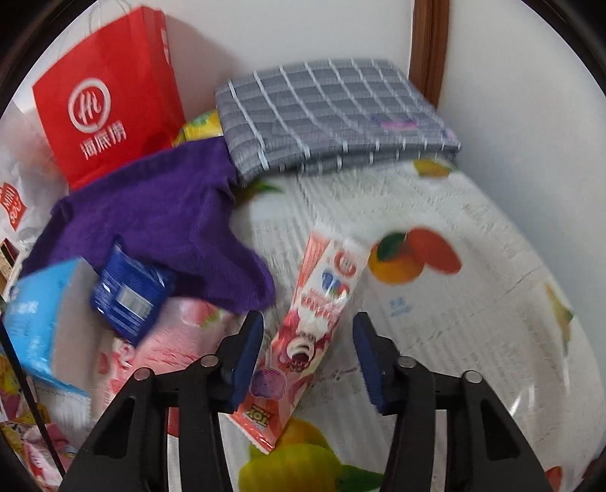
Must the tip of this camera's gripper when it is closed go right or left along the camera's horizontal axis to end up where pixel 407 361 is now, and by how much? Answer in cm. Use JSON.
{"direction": "right", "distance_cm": 3.5}

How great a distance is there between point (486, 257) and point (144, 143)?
0.429 meters

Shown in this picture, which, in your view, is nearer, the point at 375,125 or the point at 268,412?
the point at 268,412

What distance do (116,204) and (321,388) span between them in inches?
13.07

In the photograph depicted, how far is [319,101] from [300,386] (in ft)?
1.123

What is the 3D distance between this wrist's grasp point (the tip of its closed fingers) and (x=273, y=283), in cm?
3.7

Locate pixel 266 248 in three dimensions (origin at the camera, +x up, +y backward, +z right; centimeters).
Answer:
(0.7, -17.5, -3.1)

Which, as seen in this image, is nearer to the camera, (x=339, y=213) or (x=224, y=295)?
(x=224, y=295)

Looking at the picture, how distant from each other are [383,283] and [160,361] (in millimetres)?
142

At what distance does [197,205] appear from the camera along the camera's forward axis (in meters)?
0.211

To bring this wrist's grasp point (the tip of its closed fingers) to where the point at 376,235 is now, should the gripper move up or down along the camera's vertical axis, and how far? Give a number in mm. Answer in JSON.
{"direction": "up", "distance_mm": 54}

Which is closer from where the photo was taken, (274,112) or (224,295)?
(224,295)

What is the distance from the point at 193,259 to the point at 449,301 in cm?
16.9

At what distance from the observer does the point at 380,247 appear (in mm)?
171

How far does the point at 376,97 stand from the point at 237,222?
30.4 cm

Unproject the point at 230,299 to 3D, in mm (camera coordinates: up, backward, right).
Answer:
(-26, -139, -48)

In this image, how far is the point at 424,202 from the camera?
0.689 feet

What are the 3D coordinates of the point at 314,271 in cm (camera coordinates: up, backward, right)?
(-0.7, -11.5, 0.3)

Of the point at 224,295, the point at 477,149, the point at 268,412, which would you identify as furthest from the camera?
the point at 477,149

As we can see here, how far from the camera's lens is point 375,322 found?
0.134 m

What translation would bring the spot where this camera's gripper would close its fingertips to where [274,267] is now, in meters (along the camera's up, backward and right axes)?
(0.029, -0.034, -0.025)

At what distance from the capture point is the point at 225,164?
0.205 meters

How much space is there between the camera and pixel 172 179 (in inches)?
9.84

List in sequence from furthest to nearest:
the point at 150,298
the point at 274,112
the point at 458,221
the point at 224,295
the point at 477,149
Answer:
the point at 477,149, the point at 274,112, the point at 458,221, the point at 224,295, the point at 150,298

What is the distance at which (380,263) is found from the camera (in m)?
0.162

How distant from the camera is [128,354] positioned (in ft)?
0.327

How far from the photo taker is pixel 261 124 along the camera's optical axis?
240mm
